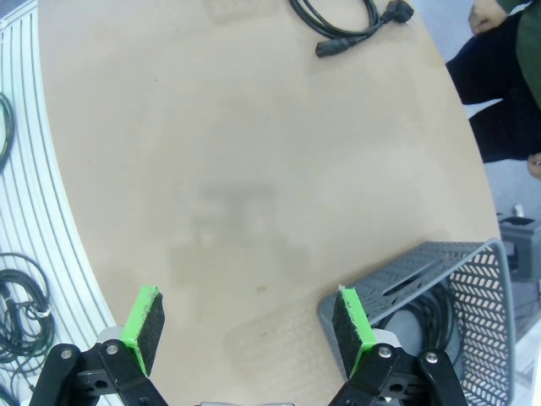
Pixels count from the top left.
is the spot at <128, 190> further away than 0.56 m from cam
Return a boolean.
false
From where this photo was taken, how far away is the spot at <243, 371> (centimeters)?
Maybe 35.9 cm.
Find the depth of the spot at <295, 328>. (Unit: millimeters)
It's roughly 370 mm from the lens.
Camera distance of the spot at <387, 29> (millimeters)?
Estimated at 396 mm.
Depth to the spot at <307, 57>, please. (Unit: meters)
I'd say 0.375 m.
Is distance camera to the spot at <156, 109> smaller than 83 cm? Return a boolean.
true
